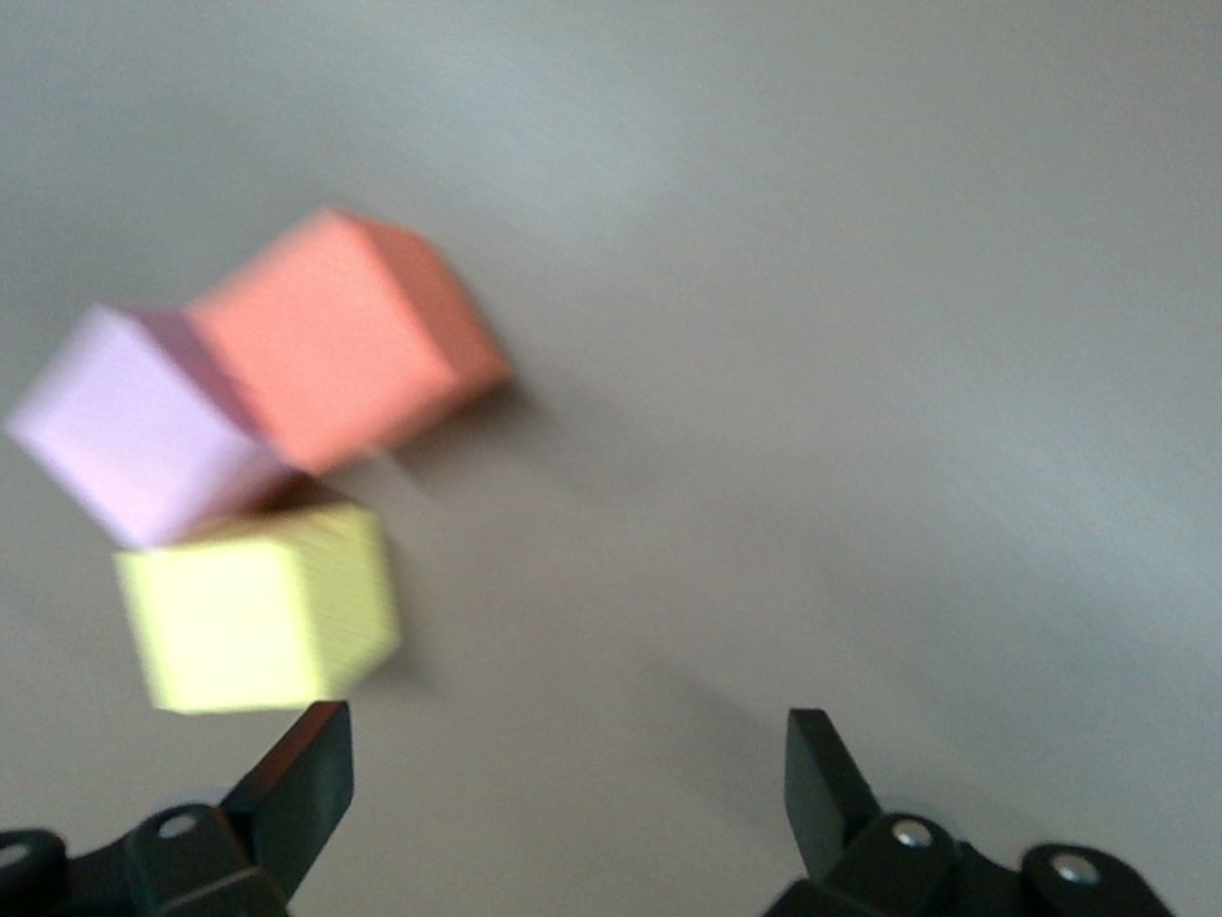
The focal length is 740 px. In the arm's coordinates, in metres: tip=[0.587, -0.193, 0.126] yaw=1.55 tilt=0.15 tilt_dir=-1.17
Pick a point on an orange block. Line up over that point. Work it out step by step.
Orange block: at (344, 335)
Going straight down, the gripper lands at: (636, 574)
Offset right in the picture ≈ -0.084 m
Offset up in the picture ≈ 0.094 m
Picture right, in the arm's axes = (cos(yaw), sin(yaw)) = (cos(1.55), sin(1.55)) = (0.021, 1.000)
Picture up, in the arm's axes = (-sin(yaw), cos(yaw)) = (-1.000, 0.021)
Move = offset right · picture right + offset up · picture up = -0.084 · (0.021, 1.000) + 0.094 · (-1.000, 0.021) = (-0.096, -0.082) m
Goal = tip + move = (0.587, -0.193) + (-0.096, -0.082) = (0.491, -0.275) m
Length of the move = √((-0.096)² + (-0.082)²) = 0.126 m
Lined up to begin with (within 0.02 m)? 0.126 ≥ 0.02, so no
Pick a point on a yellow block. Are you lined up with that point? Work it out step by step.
Yellow block: at (258, 608)
Going straight down, the gripper lands at: (636, 574)
Offset right in the picture ≈ -0.125 m
Offset up in the picture ≈ 0.002 m
Picture right, in the arm's axes = (cos(yaw), sin(yaw)) = (cos(1.55), sin(1.55)) = (0.021, 1.000)
Picture up, in the arm's axes = (-sin(yaw), cos(yaw)) = (-1.000, 0.021)
Move = offset right · picture right + offset up · picture up = -0.125 · (0.021, 1.000) + 0.002 · (-1.000, 0.021) = (-0.005, -0.125) m
Goal = tip + move = (0.587, -0.193) + (-0.005, -0.125) = (0.582, -0.318) m
Length of the move = √((-0.005)² + (-0.125)²) = 0.125 m
Lined up (within 0.02 m)? 0.125 ≥ 0.02, so no
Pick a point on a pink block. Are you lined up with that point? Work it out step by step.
Pink block: at (134, 423)
Going straight down, the gripper lands at: (636, 574)
Offset right in the picture ≈ -0.160 m
Offset up in the picture ≈ 0.068 m
Picture right, in the arm's axes = (cos(yaw), sin(yaw)) = (cos(1.55), sin(1.55)) = (0.021, 1.000)
Picture up, in the arm's axes = (-sin(yaw), cos(yaw)) = (-1.000, 0.021)
Move = offset right · picture right + offset up · picture up = -0.160 · (0.021, 1.000) + 0.068 · (-1.000, 0.021) = (-0.071, -0.159) m
Goal = tip + move = (0.587, -0.193) + (-0.071, -0.159) = (0.516, -0.352) m
Length of the move = √((-0.071)² + (-0.159)²) = 0.174 m
Lined up (within 0.02 m)? 0.174 ≥ 0.02, so no
